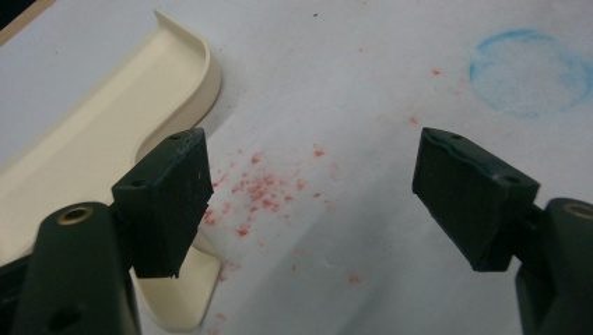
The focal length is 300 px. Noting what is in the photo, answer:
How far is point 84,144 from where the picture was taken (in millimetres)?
195

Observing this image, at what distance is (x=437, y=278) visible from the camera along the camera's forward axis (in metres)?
0.110

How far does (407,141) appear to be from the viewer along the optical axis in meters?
0.136

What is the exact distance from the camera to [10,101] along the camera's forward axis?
24.3cm

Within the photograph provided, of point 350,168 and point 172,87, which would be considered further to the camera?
point 172,87

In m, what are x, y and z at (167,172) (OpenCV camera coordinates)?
(-0.033, 0.001, 0.077)

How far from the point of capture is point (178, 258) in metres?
0.080

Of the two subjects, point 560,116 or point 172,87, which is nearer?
point 560,116

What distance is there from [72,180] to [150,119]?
0.060 metres

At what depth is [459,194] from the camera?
0.084 m

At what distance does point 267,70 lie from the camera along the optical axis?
17.8cm

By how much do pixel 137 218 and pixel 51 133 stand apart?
192mm

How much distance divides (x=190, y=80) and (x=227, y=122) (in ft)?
0.151

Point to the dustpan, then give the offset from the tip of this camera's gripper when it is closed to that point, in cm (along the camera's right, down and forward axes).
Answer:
[105, 124], offset (-12.9, -2.3, 8.9)

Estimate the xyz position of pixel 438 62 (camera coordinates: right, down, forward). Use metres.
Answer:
(0.070, -0.052, 0.149)

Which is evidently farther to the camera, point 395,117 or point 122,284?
point 395,117

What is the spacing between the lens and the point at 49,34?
27.4 centimetres

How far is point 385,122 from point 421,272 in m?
0.068
